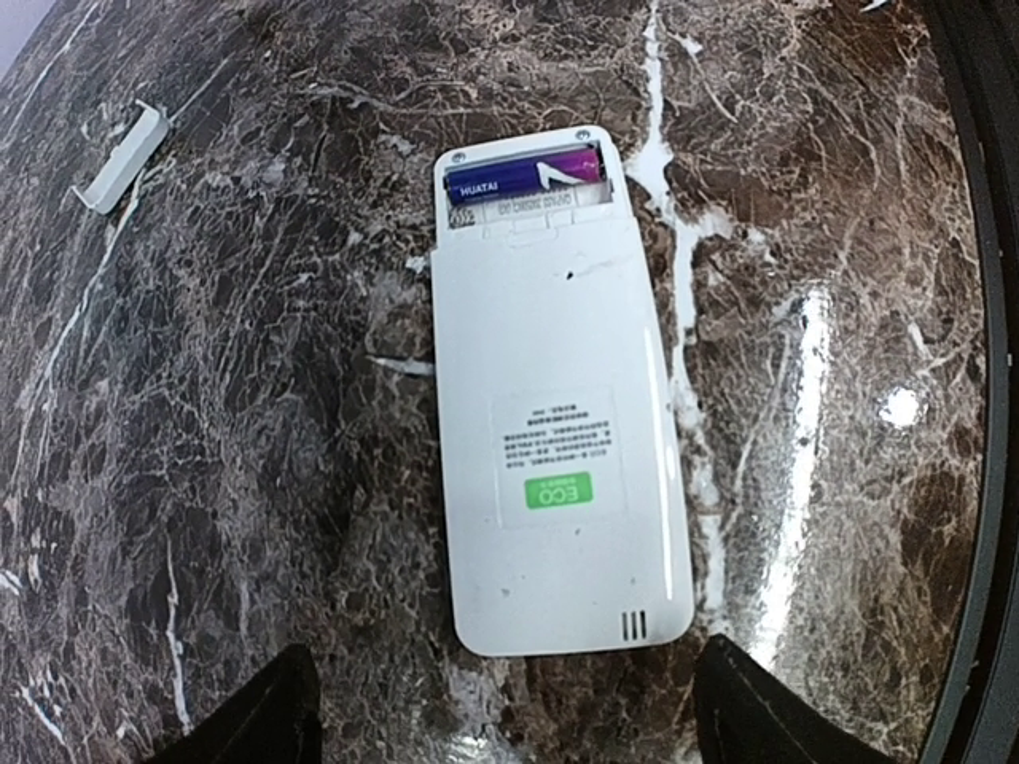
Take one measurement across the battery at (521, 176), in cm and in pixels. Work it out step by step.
Physical span: about 4.3 cm
Edge pixels: (448, 189), (601, 162)
Span in the image = sqrt((601 - 448)^2 + (189 - 162)^2) = 155 px
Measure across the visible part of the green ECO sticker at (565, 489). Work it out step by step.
Physical span: about 1.5 cm
Edge pixels: (525, 495), (591, 486)
Span in the image = sqrt((591 - 525)^2 + (495 - 486)^2) = 67 px
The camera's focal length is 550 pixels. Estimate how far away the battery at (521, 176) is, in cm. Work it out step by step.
Distance from the camera = focal length * physical span / span in the image = 550 * 4.3 / 155 = 15.3 cm
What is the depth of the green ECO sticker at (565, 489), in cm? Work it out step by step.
Distance from the camera = focal length * physical span / span in the image = 550 * 1.5 / 67 = 12.3 cm
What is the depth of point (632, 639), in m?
0.108
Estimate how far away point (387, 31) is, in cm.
18.9
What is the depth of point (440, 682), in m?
0.130
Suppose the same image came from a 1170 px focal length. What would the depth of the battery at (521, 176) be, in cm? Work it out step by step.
Distance from the camera = focal length * physical span / span in the image = 1170 * 4.3 / 155 = 32.5 cm
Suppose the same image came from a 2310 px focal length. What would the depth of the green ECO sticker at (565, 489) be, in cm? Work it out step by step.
Distance from the camera = focal length * physical span / span in the image = 2310 * 1.5 / 67 = 51.7 cm
